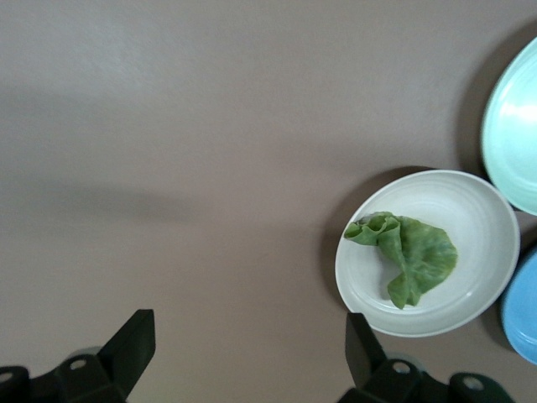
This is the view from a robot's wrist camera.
How much further along its pointing direction must the tool tip go to reach the level of the lettuce located at (407, 256)?
189 mm
How much left-right adjustment before the fingers are lined up with the lettuce located at (407, 256)?
158 mm to the right
